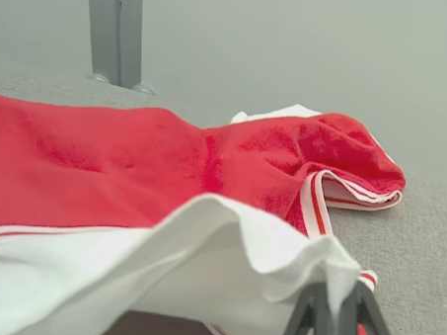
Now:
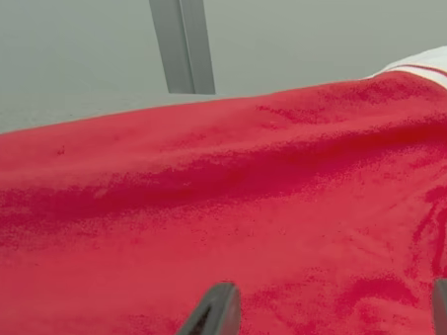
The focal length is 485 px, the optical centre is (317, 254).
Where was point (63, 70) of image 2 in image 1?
out of view
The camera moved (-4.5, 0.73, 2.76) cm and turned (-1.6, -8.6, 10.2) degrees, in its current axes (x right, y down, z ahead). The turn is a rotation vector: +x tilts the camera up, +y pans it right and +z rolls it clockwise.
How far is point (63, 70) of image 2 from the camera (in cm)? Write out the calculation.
In image 1: out of view, so can't triangulate
Depth: about 71.9 cm
